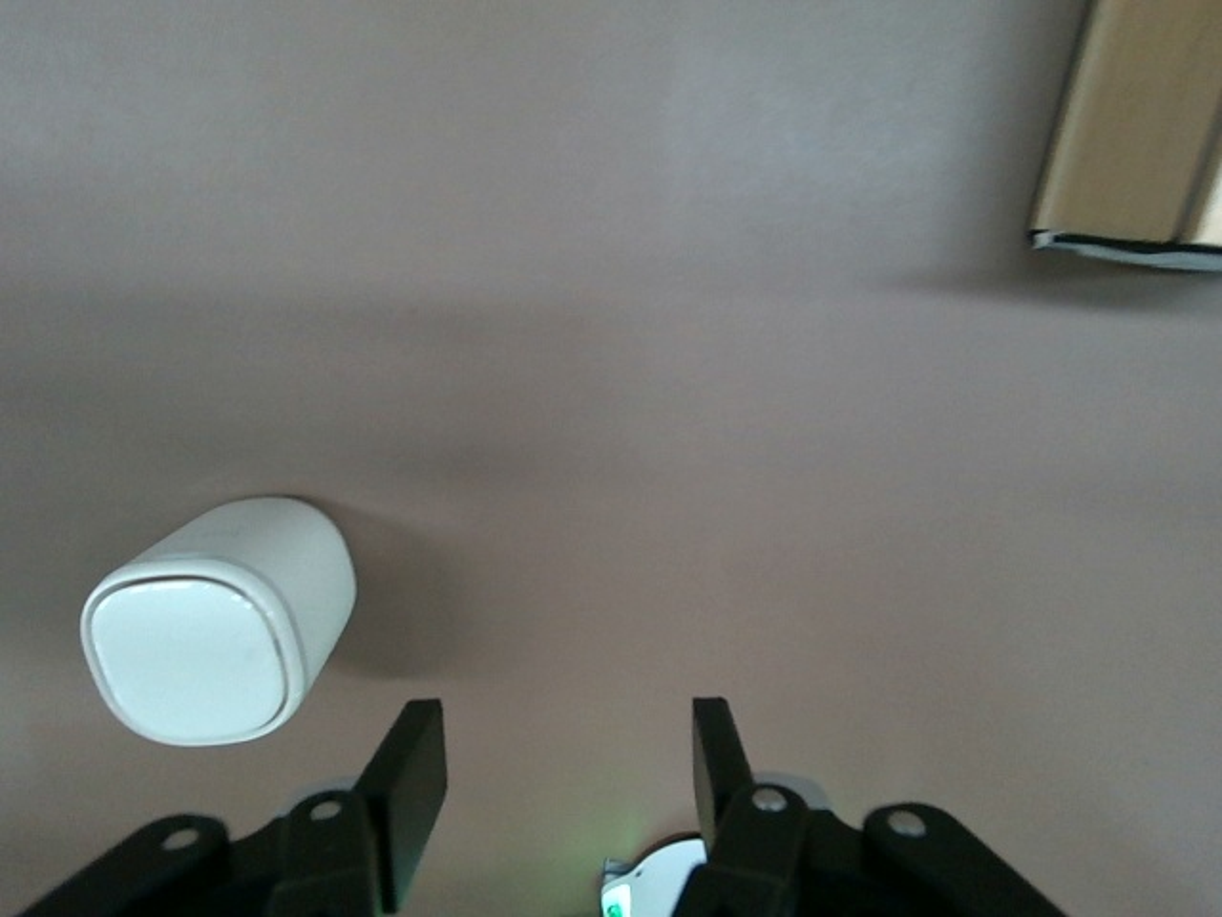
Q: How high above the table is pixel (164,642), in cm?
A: Its height is 13.6 cm.
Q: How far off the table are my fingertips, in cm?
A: The drop is 39.4 cm.
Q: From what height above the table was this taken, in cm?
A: The camera is at 52.3 cm.
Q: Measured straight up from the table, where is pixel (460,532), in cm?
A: Its height is 0.0 cm.
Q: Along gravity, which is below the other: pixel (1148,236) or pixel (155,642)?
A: It's pixel (1148,236).
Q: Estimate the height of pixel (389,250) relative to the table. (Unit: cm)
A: Its height is 0.0 cm.
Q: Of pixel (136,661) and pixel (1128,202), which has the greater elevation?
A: Pixel (136,661) is higher.
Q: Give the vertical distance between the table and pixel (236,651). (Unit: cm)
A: It's 13.5 cm up.
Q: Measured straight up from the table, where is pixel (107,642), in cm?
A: It's 13.7 cm up.
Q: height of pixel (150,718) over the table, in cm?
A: It's 13.5 cm up.
